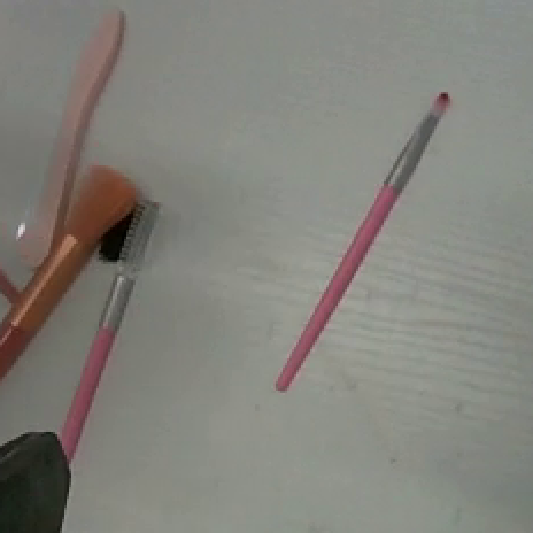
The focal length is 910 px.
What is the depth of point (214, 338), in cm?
32.4
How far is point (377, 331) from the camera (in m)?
0.313
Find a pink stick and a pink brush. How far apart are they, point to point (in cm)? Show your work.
Pink stick: at (389, 194), depth ≈ 31.6 cm
Pink brush: at (97, 60), depth ≈ 34.7 cm
Offset across the image ≈ 12.3 cm
Depth offset = 34.7 - 31.6 = 3.1 cm
Total distance = √(offset across the image² + depth offset²) = √(12.3² + 3.1²) = 12.7 cm
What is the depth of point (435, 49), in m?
0.321
